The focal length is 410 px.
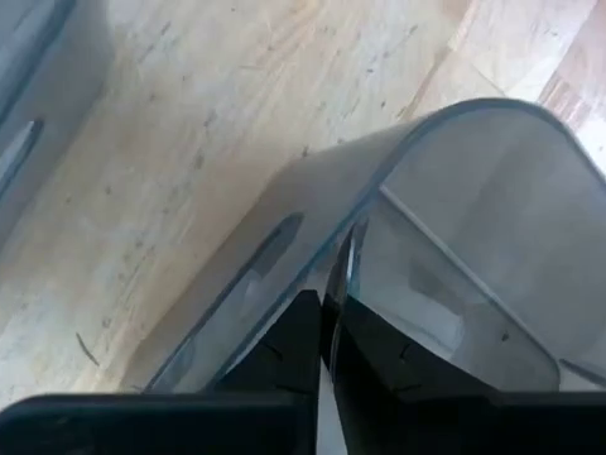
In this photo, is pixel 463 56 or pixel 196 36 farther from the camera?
pixel 463 56

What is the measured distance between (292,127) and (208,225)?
45mm

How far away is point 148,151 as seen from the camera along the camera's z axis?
0.427 ft

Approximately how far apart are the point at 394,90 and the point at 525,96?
5.9 cm

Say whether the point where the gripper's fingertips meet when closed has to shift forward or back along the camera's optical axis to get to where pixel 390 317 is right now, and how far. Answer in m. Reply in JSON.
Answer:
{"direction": "forward", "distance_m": 0.053}

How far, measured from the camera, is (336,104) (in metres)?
0.147

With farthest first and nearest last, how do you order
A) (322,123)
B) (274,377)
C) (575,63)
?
(575,63) → (322,123) → (274,377)

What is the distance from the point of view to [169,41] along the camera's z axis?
12.6cm

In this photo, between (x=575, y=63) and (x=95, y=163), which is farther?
(x=575, y=63)

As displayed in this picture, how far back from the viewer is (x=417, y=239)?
0.159 metres

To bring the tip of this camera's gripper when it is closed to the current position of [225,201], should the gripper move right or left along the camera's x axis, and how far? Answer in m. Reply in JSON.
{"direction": "left", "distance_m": 0.031}

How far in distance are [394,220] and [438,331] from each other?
0.054m

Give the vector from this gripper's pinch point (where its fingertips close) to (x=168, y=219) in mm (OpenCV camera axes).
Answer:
(-49, -23, 26)

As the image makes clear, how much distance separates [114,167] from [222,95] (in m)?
0.042

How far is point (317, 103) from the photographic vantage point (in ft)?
0.475

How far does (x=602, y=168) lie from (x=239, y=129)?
164mm

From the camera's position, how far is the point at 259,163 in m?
0.142

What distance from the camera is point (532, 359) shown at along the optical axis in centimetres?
19.0

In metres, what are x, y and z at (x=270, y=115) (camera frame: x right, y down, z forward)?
(-0.011, -0.038, 0.140)

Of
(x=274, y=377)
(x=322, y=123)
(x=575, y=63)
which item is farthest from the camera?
(x=575, y=63)

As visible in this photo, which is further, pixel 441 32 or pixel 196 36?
pixel 441 32

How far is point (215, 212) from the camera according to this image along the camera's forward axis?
0.140 meters

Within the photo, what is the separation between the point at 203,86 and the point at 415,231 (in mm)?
93

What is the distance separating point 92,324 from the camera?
0.134 m

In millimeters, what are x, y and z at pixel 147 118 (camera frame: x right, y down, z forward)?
(-50, -35, 128)

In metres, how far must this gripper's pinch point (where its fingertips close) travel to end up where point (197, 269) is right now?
0.052

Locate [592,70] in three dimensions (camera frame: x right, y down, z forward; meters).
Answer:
(0.121, -0.066, 0.178)
